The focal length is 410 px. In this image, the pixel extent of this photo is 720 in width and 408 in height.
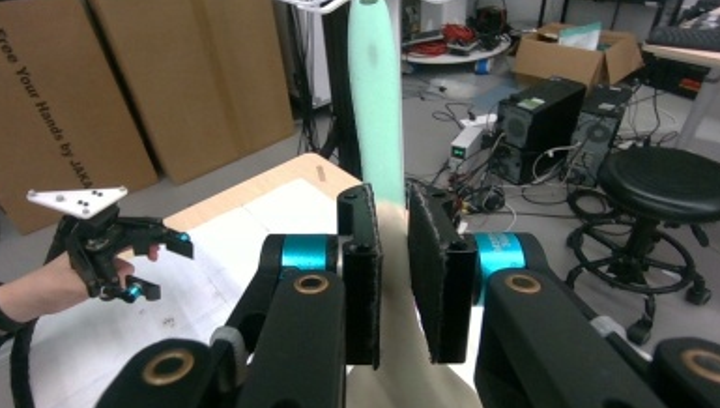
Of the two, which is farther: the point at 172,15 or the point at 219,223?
the point at 172,15

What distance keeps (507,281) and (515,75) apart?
9.688 ft

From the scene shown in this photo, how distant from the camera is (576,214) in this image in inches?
62.71

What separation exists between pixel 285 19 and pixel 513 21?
6.318ft

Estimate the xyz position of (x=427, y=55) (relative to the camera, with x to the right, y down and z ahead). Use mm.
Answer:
(461, -1023, 2804)

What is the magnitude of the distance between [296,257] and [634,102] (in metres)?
2.749

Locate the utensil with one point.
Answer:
(376,100)

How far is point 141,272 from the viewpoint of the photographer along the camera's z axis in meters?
0.649

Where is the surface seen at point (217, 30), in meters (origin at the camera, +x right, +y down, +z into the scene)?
(-0.658, -0.800, 1.850)

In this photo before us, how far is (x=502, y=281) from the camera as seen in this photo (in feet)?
0.224

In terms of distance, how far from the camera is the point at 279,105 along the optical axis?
7.367ft

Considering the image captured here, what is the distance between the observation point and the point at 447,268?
3.05 inches

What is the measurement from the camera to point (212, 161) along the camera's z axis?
6.958 feet

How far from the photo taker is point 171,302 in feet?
1.951

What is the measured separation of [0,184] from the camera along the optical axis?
1.650 metres

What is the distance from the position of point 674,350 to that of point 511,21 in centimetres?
360.1

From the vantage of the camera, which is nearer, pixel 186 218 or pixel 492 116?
pixel 186 218

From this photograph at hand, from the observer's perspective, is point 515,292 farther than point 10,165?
No
